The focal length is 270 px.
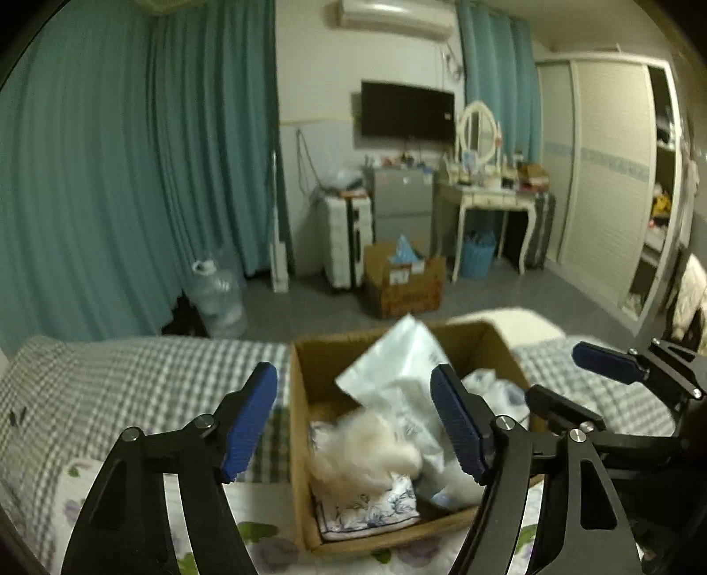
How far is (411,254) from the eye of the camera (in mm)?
1500

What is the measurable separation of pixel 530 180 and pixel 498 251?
0.777m

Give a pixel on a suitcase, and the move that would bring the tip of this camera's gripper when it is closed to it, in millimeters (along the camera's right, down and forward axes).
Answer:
[344, 239], offset (-40, -378, 1478)

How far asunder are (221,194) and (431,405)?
1986 millimetres

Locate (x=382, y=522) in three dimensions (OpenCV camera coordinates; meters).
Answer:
(0.025, 0.180, 0.162)

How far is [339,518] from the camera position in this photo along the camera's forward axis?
0.168 meters

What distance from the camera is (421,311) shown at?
1.588 metres

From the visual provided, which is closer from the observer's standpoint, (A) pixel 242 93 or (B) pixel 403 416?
(B) pixel 403 416

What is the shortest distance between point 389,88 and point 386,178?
2.389ft

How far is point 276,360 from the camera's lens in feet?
1.196

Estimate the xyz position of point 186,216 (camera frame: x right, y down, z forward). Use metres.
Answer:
(-1.212, -0.588, 1.678)

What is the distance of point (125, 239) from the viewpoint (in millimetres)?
1079

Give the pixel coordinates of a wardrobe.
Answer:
(610,185)

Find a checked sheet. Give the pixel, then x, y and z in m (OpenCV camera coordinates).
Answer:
(132,381), at (-0.341, 0.131, 0.306)

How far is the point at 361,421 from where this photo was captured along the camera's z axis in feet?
0.693

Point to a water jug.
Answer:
(218,300)

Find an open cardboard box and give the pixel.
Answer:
(305, 442)

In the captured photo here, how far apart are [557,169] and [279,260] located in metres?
2.514

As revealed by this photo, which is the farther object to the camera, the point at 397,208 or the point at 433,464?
the point at 397,208

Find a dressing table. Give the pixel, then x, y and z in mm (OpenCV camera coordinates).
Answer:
(491,204), at (968, -643, 1636)

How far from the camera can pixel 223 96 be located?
1.326 m

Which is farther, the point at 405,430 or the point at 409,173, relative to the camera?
the point at 409,173

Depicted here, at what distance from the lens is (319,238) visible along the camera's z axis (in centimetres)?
198.3
